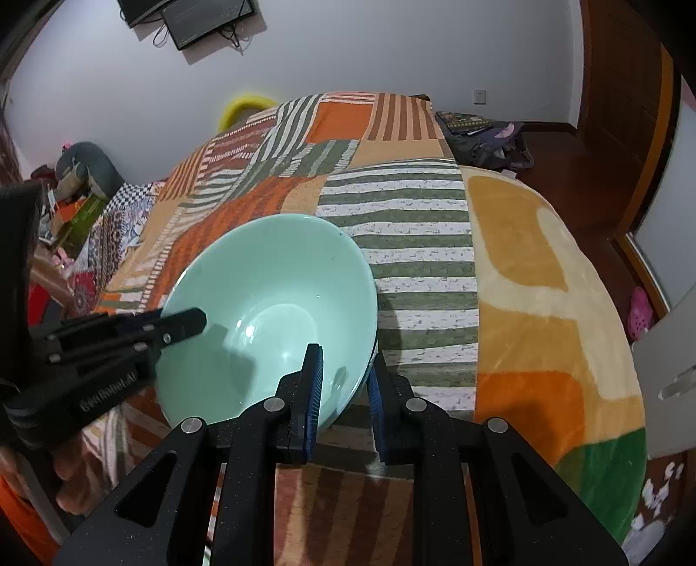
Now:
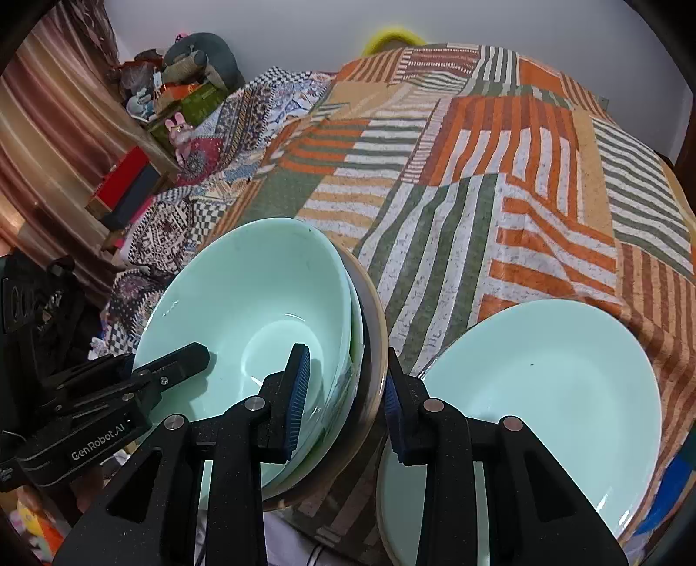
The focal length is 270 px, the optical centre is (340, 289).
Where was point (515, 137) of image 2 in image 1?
hidden
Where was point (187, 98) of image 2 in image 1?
[75, 217]
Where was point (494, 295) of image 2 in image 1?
hidden
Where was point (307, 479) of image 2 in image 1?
on the gripper
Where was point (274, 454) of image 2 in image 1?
on the gripper
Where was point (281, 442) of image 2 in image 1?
on the gripper
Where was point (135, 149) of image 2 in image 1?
[36, 288]
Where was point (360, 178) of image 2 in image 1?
hidden
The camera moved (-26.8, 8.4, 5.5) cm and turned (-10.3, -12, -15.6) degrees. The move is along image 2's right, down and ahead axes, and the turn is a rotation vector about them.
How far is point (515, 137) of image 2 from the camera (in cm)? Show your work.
Match in image 1: hidden, so can't triangulate
Depth ~ 19.8 cm
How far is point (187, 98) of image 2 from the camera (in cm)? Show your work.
Match in image 1: (75, 217)
Lens distortion: too large to triangulate
Depth ~ 95.4 cm
